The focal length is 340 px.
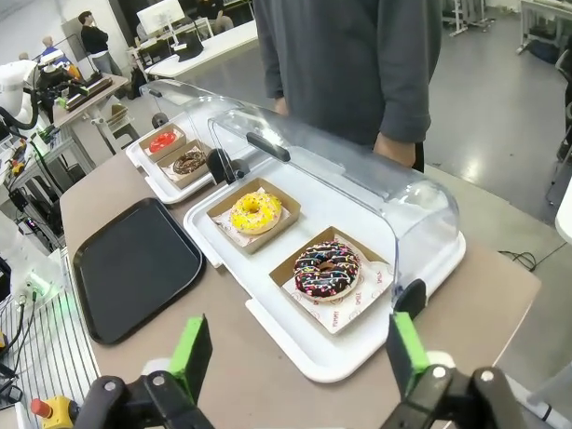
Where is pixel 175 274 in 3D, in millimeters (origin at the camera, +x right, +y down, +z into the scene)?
(-200, 108, 581)

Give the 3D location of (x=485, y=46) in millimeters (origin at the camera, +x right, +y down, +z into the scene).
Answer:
(2147, -1810, 2851)

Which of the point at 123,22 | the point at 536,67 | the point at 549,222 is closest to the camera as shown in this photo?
the point at 549,222

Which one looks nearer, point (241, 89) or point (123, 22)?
point (241, 89)

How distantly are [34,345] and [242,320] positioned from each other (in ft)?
2.355

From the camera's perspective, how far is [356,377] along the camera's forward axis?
14.69 inches

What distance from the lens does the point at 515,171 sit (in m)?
1.591

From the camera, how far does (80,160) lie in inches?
85.51

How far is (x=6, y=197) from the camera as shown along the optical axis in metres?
1.829

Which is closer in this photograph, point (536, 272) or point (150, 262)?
point (150, 262)

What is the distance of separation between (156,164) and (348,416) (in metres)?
0.752

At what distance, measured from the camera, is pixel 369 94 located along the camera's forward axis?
59.5cm

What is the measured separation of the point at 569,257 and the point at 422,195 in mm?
1410

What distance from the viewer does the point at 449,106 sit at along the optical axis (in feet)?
7.222

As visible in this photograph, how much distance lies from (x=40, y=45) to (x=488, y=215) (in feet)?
20.707

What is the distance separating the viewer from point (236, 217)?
58.7 cm

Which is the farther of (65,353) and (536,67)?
(536,67)

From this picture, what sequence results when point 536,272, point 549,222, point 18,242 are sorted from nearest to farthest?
point 18,242 < point 536,272 < point 549,222

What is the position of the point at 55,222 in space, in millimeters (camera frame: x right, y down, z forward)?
(-1834, 62, 2239)

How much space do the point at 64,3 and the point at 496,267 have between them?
6364 mm

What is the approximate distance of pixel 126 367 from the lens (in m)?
0.462

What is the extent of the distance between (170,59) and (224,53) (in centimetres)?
52.7

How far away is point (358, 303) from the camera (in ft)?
1.417
